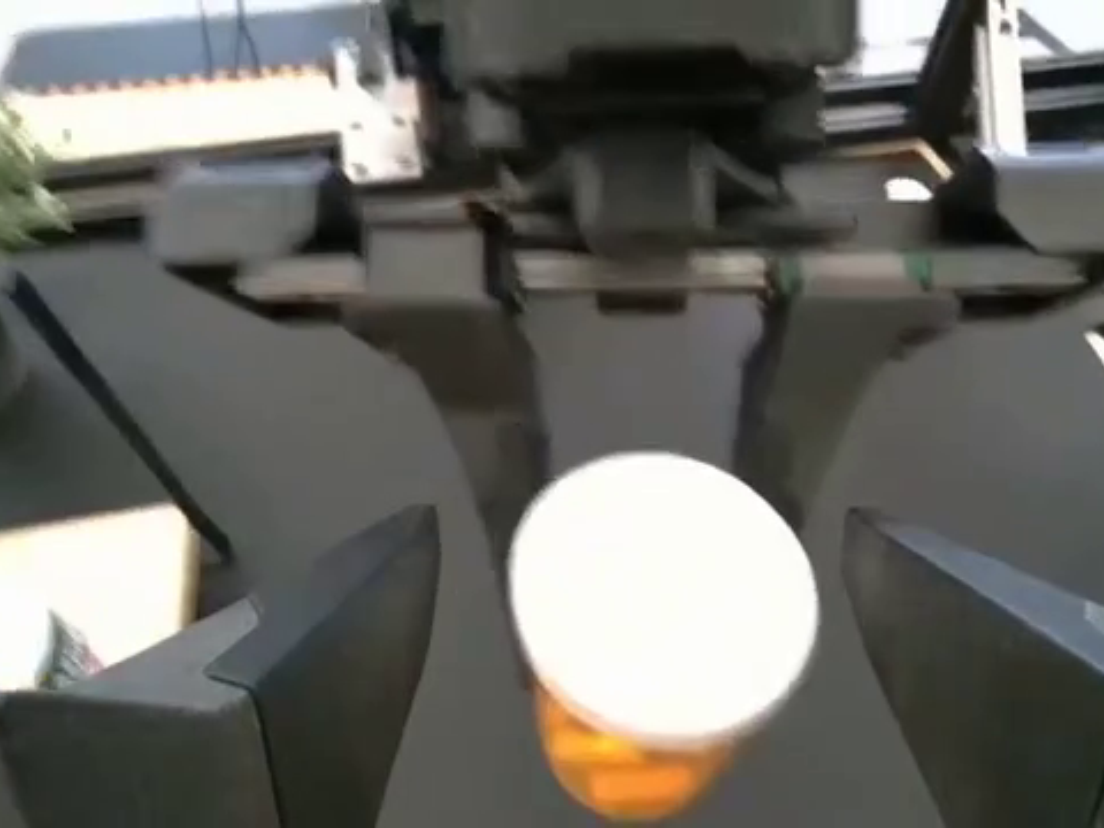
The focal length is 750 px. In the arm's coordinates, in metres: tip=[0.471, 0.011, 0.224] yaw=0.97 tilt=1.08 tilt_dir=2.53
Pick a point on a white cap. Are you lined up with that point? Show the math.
White cap: at (656, 566)
Where the gripper would land if lowered vertically: (641, 559)
Offset right in the picture ≈ 0.002 m
Offset up in the picture ≈ -0.001 m
Picture right, in the arm's axes = (cos(yaw), sin(yaw)) = (cos(0.97), sin(0.97)) = (0.565, 0.825)
Picture up, in the arm's axes = (-sin(yaw), cos(yaw)) = (-0.825, 0.565)
Move = offset right * picture right + offset up * picture up = 0.002 * (0.565, 0.825) + (-0.001) * (-0.825, 0.565) = (0.002, 0.001) m
Target = tip + move = (0.471, 0.011) + (0.002, 0.001) = (0.473, 0.012) m
Distance to move = sqrt(0.002^2 + 0.001^2) = 0.002 m
Lined up (within 0.02 m)? 0.002 < 0.02, so yes
